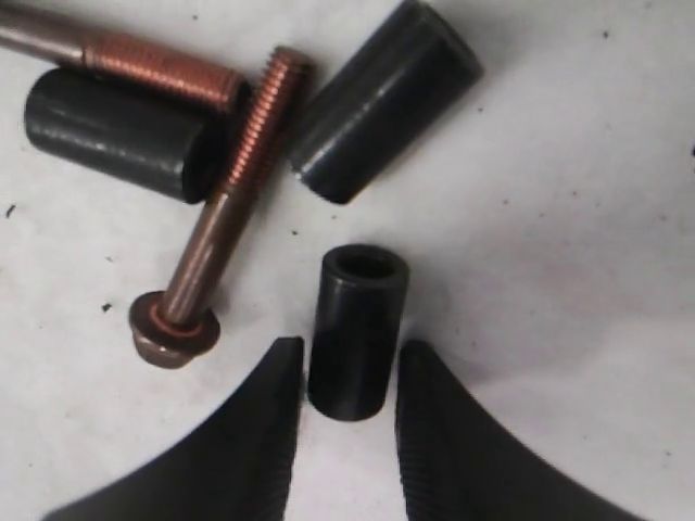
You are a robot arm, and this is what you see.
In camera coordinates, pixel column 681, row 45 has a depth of 87 millimetres.
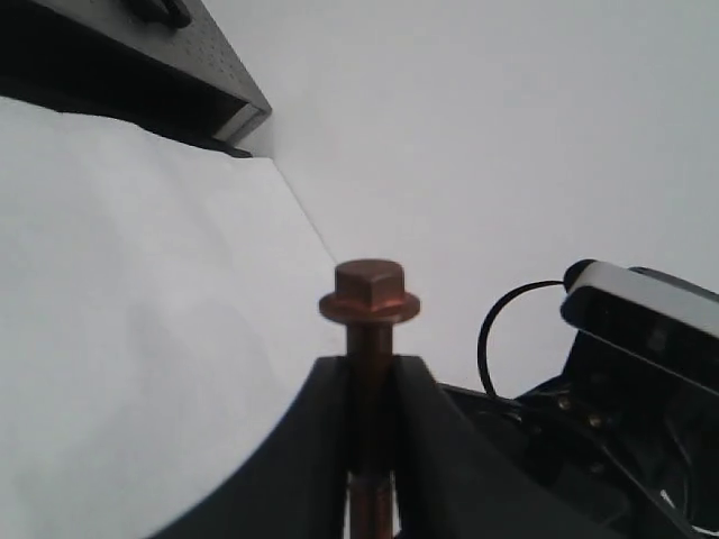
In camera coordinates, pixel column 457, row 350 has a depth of 749 millimetres.
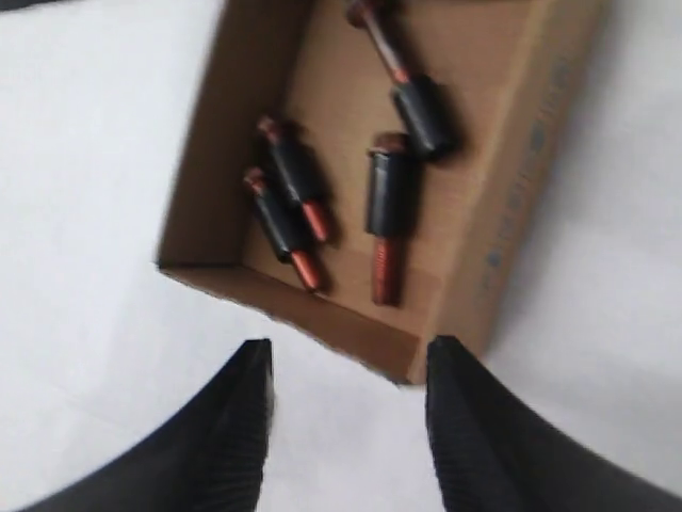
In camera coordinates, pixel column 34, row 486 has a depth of 386 millimetres.
